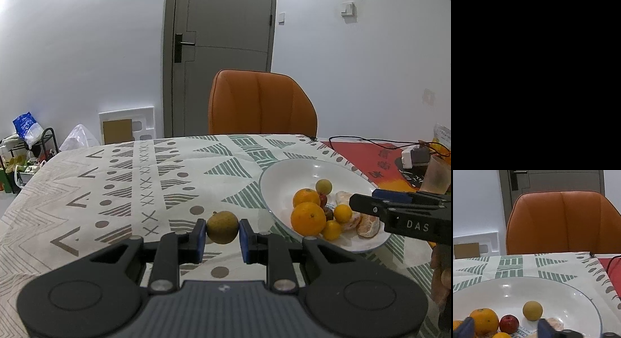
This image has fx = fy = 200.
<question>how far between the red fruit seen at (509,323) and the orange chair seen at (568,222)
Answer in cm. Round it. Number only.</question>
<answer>60</answer>
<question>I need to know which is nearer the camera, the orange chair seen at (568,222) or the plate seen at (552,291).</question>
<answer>plate</answer>
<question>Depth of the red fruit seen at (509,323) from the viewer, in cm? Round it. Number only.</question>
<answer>22</answer>
